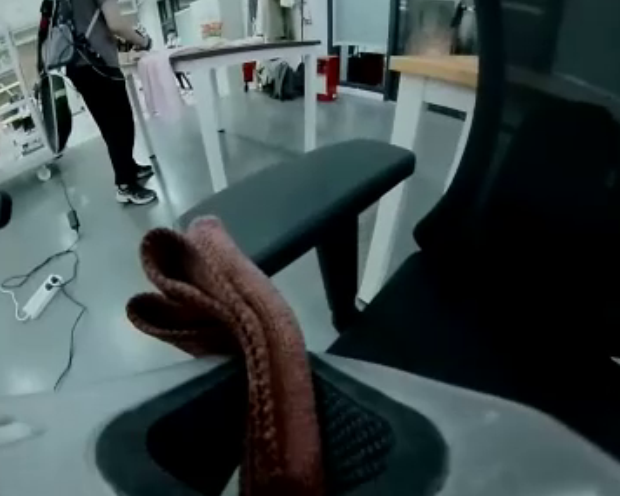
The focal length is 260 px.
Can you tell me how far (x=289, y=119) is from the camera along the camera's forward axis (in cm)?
233.4

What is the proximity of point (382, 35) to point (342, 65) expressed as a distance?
0.738 meters

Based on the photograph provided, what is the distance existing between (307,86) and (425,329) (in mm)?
1420

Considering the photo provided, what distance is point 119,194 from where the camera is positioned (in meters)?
1.324

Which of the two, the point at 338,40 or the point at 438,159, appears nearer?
the point at 438,159

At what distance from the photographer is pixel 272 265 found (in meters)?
0.152

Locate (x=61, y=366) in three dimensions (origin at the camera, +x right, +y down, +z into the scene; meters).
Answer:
(-0.839, 0.437, 0.651)

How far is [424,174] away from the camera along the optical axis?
1.569 metres

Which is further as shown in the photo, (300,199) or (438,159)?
(438,159)

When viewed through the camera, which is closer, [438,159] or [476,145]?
[476,145]

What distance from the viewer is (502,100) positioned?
0.280m

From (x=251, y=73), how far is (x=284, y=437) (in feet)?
13.213

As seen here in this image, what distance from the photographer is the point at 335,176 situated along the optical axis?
0.204m

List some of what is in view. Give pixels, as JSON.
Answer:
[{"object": "person", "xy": [94, 33]}, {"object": "red knitted cloth", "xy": [244, 333]}, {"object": "black office chair", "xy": [606, 122]}]

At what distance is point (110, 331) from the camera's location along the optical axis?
77.7 centimetres

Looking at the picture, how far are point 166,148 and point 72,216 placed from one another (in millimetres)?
1001

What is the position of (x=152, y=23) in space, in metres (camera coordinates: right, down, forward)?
(-3.143, -4.589, 3.702)

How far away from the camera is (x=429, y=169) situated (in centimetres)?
161.6
